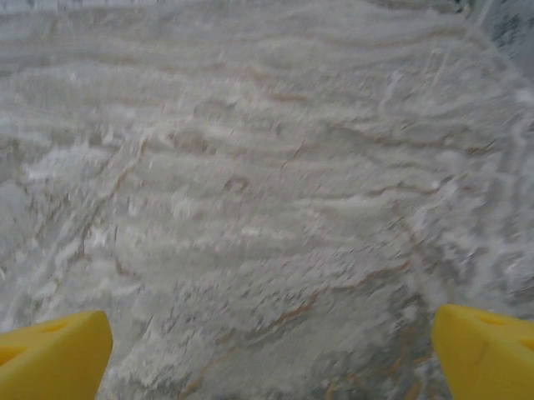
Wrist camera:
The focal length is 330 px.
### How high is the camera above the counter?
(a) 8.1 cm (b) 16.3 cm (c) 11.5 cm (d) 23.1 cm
b

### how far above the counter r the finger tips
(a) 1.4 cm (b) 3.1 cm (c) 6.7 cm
c

